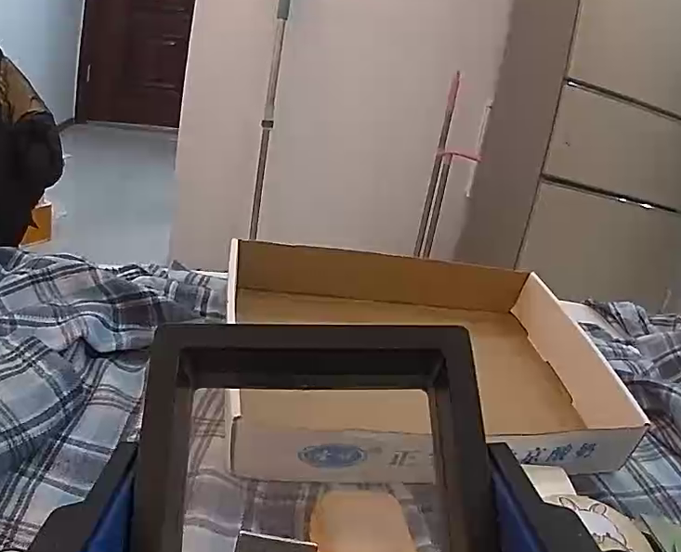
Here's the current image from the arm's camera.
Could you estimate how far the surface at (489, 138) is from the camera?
The camera is 170.3 centimetres from the surface at (489, 138).
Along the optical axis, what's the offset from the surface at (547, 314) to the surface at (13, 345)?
Around -14.2 centimetres, I think.
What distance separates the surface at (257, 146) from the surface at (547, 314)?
I'd say 141.8 centimetres.
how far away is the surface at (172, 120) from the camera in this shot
Depth: 410.3 centimetres.
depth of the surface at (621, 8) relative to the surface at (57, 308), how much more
It's 83.0 centimetres farther away.
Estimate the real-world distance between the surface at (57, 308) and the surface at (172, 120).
Around 411.3 centimetres, point to point.
